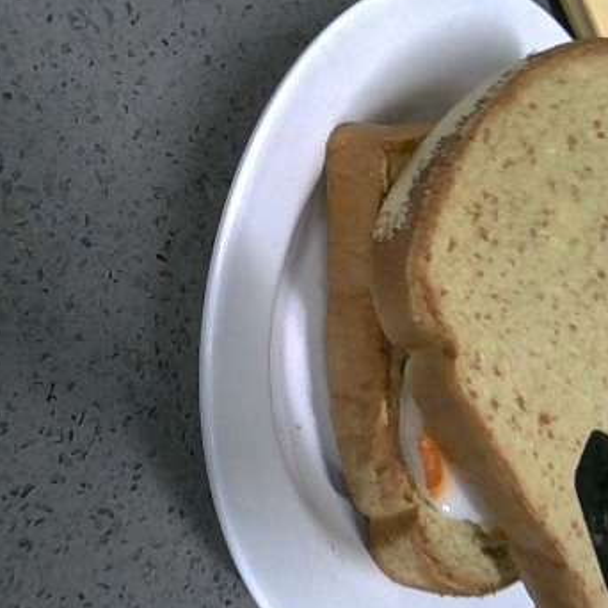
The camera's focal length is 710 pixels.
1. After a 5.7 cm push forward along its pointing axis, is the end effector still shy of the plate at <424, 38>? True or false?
true
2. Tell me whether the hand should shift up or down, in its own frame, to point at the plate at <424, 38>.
up
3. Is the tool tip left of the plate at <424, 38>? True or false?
true
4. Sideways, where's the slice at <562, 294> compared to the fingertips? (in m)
right: 0.070
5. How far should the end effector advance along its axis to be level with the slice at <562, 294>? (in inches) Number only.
2.6
